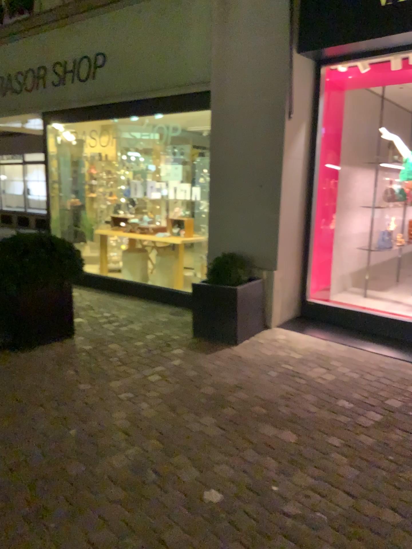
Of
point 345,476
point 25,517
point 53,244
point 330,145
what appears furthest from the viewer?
point 330,145

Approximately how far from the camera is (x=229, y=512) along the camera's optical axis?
1.98 metres

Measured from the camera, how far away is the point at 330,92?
4.68 metres

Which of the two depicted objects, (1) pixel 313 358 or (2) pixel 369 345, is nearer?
(1) pixel 313 358

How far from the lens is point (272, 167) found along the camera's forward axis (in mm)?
4320

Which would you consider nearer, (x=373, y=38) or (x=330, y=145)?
(x=373, y=38)

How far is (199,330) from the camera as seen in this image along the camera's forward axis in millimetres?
4148

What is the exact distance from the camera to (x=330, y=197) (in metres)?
4.92

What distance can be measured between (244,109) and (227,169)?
0.60 metres

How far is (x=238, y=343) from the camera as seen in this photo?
4062 millimetres

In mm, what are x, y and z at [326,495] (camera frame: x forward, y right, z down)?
(2086, 549, 1029)

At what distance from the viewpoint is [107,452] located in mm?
2398

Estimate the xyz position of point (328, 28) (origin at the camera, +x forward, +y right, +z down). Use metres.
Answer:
(3.91, 1.05, -2.05)

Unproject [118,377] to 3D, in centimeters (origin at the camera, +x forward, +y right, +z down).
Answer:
(334, -63, 79)

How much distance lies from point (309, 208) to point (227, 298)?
1.46 m

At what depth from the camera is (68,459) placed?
7.70 ft

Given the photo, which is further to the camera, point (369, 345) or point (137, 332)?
point (137, 332)

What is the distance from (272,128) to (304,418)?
2.65 metres

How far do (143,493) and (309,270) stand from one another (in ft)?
10.5

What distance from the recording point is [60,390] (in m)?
3.12

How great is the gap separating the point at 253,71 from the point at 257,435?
3.27 m

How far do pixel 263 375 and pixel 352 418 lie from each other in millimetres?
774

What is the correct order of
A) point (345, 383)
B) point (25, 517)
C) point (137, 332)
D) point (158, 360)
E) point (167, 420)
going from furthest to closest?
point (137, 332) → point (158, 360) → point (345, 383) → point (167, 420) → point (25, 517)
